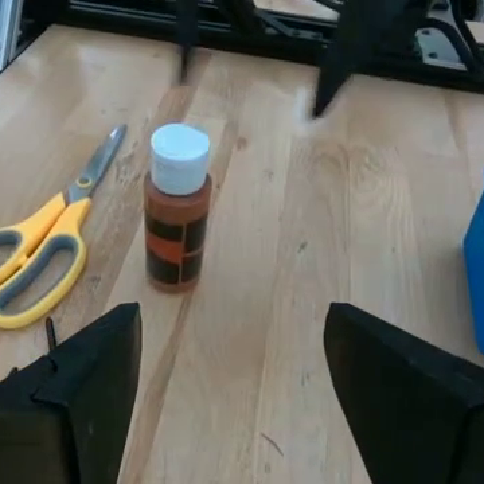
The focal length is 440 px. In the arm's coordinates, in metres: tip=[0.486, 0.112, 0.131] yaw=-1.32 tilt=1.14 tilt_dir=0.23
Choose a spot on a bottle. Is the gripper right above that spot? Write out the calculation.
Bottle: pixel (179, 186)
Where the gripper would land: (203, 479)
Error right in the picture ≈ -0.014 m
Error up in the picture ≈ 0.096 m
Picture right, in the arm's axes = (cos(yaw), sin(yaw)) = (cos(-1.32), sin(-1.32)) = (0.248, -0.969)
Picture up, in the arm's axes = (-sin(yaw), cos(yaw)) = (0.969, 0.248)
Move = error right × picture right + error up × picture up = -0.014 × (0.248, -0.969) + 0.096 × (0.969, 0.248) = (0.090, 0.037) m
New position = tip + move = (0.486, 0.112) + (0.090, 0.037) = (0.576, 0.149) m
Length of the move = √(0.090² + 0.037²) = 0.097 m
Lined up (within 0.02 m)? 0.097 ≥ 0.02, so no
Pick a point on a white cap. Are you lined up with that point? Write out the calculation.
White cap: pixel (179, 141)
Where the gripper would land: (203, 479)
Error right in the picture ≈ -0.014 m
Error up in the picture ≈ 0.106 m
Picture right, in the arm's axes = (cos(yaw), sin(yaw)) = (cos(-1.32), sin(-1.32)) = (0.248, -0.969)
Picture up, in the arm's axes = (-sin(yaw), cos(yaw)) = (0.969, 0.248)
Move = error right × picture right + error up × picture up = -0.014 × (0.248, -0.969) + 0.106 × (0.969, 0.248) = (0.099, 0.040) m
New position = tip + move = (0.486, 0.112) + (0.099, 0.040) = (0.585, 0.152) m
Length of the move = √(0.099² + 0.040²) = 0.107 m
Lined up (within 0.02 m)? 0.107 ≥ 0.02, so no
